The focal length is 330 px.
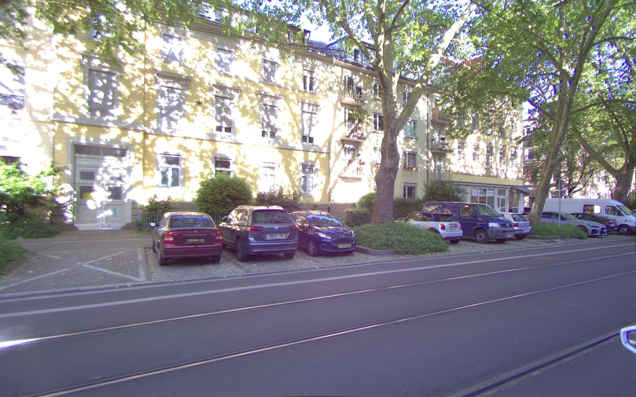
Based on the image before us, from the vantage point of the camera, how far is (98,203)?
678 inches

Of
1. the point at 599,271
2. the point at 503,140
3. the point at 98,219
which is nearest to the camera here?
the point at 599,271

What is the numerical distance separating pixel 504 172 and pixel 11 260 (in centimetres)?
4120

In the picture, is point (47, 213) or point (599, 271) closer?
point (599, 271)

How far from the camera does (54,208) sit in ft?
52.5

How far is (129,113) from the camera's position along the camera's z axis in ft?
58.2

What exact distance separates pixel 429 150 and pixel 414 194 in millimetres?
4426

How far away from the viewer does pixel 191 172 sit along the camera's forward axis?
65.4 feet

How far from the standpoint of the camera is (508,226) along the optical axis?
617 inches

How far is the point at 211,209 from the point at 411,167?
62.1 feet

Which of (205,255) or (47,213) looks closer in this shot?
(205,255)

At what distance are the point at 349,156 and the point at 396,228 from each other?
12.7m

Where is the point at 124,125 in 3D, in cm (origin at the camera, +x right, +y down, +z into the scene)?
(-1050, -390, 1746)

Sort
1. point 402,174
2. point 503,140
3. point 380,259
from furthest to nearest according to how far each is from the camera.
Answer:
point 503,140 → point 402,174 → point 380,259

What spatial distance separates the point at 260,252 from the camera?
31.1 feet

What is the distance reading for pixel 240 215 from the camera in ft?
33.4

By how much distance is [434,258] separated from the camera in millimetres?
10234

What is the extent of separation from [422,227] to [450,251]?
1.53m

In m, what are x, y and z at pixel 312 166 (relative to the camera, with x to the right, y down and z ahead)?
(-0.57, -2.50, 24.56)

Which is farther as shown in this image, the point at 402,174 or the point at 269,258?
the point at 402,174

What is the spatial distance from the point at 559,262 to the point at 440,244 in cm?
423

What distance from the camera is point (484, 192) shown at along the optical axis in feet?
116

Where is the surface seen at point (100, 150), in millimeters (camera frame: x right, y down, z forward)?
(-13055, -2885, 19338)
